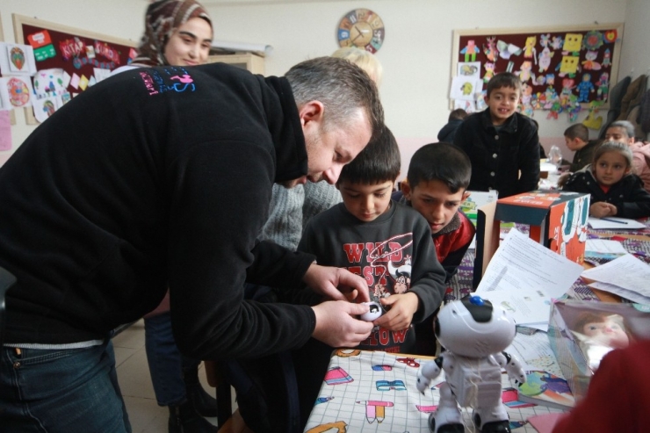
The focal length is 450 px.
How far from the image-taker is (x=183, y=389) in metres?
1.55

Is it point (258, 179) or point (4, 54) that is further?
point (4, 54)

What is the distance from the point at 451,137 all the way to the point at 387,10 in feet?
7.22

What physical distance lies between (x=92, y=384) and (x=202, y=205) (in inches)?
16.0

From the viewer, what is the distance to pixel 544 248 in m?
1.10

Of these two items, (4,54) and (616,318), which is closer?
(616,318)

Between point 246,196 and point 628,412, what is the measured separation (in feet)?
1.35

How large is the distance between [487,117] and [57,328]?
7.35 feet

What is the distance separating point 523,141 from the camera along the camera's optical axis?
7.65 ft

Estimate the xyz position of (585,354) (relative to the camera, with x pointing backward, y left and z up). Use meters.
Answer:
(-0.65, -0.38, -0.20)

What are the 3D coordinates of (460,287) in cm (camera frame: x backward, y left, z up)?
(-125, -38, -20)

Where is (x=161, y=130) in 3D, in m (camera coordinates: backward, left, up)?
(-0.57, 0.21, 0.11)

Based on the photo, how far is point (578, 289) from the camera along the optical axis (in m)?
1.16

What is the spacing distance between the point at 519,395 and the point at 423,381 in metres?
0.16

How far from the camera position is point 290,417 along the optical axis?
89 cm

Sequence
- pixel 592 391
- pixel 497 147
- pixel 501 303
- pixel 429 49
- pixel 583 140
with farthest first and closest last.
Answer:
pixel 429 49, pixel 583 140, pixel 497 147, pixel 501 303, pixel 592 391

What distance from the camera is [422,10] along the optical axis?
470 cm

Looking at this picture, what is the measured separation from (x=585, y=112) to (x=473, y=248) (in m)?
3.70

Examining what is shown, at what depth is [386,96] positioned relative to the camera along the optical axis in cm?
497

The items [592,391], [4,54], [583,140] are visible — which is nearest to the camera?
[592,391]

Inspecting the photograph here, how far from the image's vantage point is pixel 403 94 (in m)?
4.92

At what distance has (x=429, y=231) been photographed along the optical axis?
114cm

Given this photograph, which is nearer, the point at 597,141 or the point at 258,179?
the point at 258,179
